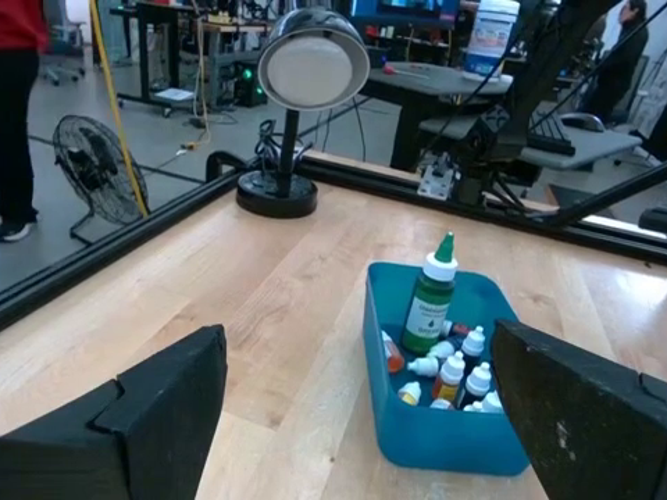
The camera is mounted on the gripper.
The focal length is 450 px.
After rotating the image 180 degrees, would the white cap at (478, 382) be shown lower than the bottle at (435, 285)?
no
Sweeping your eyes across from the right edge, would the white cap at (478, 382) be seen after or before the midpoint?
before
Which side should I shove the white cap at (478, 382) from, left or right, so it slides out of the frame across the closer side edge?
left
In a coordinate system for this image where y increases upward, would the bottle at (435, 285) get a higher y value than the white cap at (478, 382)?
yes
